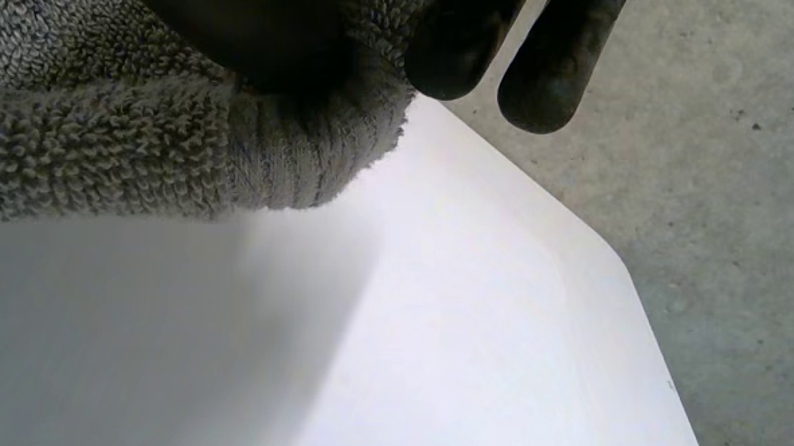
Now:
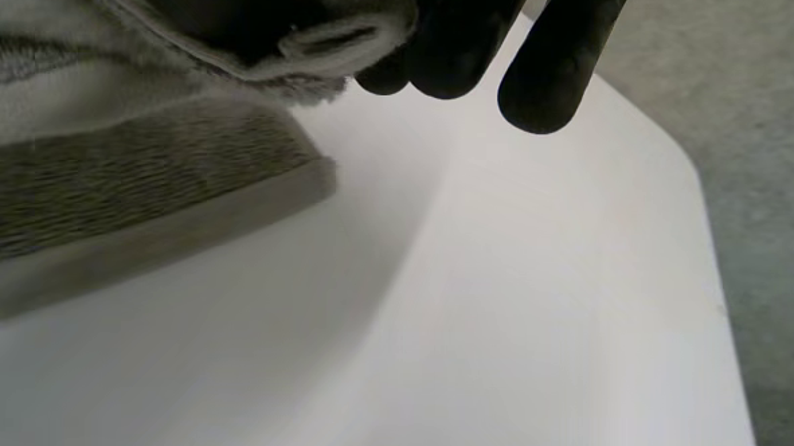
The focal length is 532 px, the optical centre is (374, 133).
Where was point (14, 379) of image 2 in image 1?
[153, 429]
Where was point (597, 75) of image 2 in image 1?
[535, 182]
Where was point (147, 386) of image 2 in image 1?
[259, 438]
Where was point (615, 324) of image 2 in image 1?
[599, 395]
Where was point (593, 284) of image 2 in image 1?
[574, 359]
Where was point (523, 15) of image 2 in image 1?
[470, 129]
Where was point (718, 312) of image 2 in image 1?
[670, 388]
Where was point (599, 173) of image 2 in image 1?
[557, 265]
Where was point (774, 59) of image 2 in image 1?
[676, 168]
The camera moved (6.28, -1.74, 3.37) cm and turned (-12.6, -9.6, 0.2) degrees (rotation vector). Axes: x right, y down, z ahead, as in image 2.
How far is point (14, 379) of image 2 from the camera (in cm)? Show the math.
Match in image 1: (153, 429)
Lens distortion: small
With the camera's turn undone = (153, 429) rotated by (12.6, 9.6, -0.2) degrees = (267, 281)
Shift in x = 267 − 14 = 253 px
Pixels from centre = 267 − 374 = -107 px
Depth = (focal length × move right − pixels from centre × move ahead) / shift = (532 × 6.28 − (-107) × 3.37) / 253 = (3340.96 − (-360.59)) / 253 = 3701.55 / 253 = 14.6 cm
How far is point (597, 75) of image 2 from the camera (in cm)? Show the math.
Match in image 1: (535, 182)
Lens distortion: small
With the camera's turn undone = (535, 182) rotated by (12.6, 9.6, -0.2) degrees = (640, 63)
Shift in x = 640 − 597 = 43 px
Pixels from centre = 640 − 374 = 266 px
Depth = (focal length × move right − pixels from centre × move ahead) / shift = (532 × 6.28 − 266 × 3.37) / 43 = (3340.96 − 896.42) / 43 = 2444.54 / 43 = 56.8 cm
